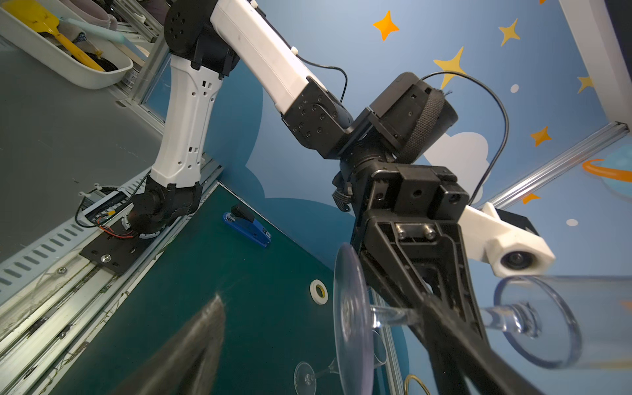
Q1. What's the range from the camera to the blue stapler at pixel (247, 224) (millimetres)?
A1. It's about 626 millimetres away.

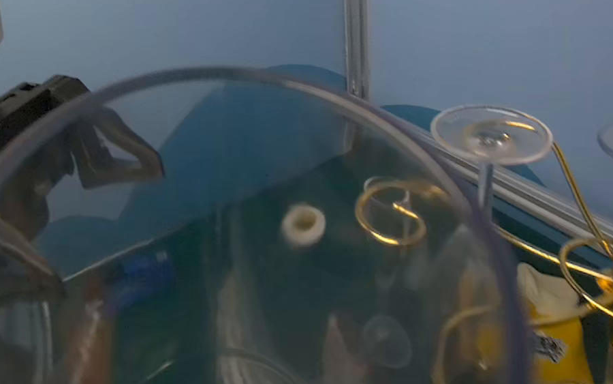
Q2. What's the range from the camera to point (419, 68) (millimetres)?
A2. It's about 876 millimetres away.

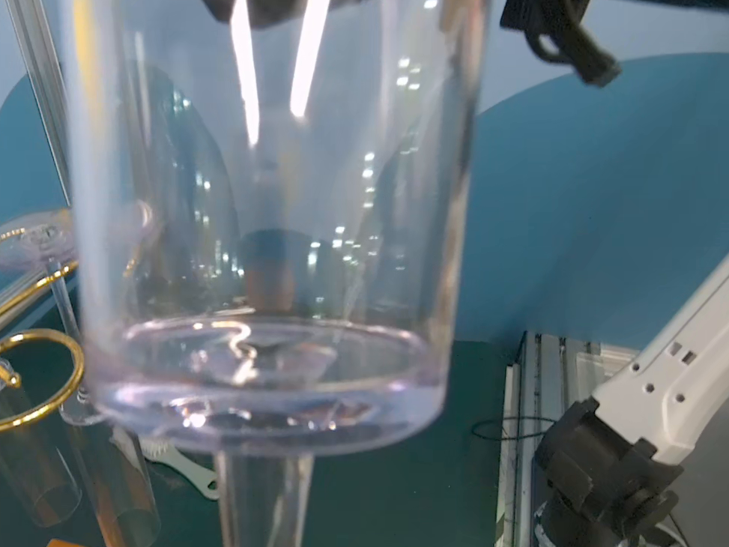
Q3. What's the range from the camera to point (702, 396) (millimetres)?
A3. It's about 399 millimetres away.

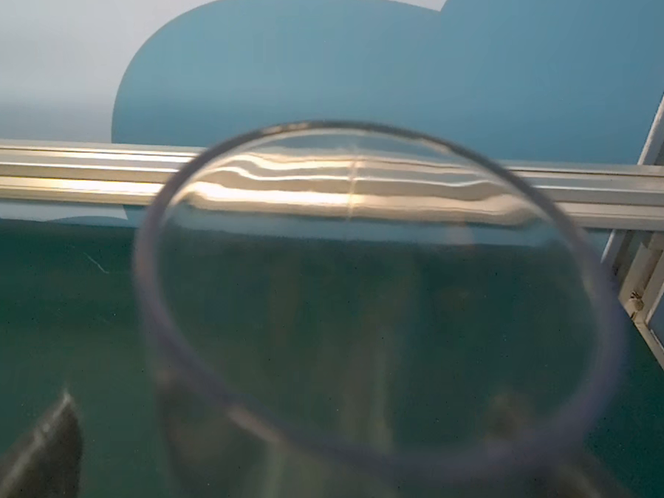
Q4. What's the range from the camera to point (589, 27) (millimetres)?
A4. It's about 334 millimetres away.

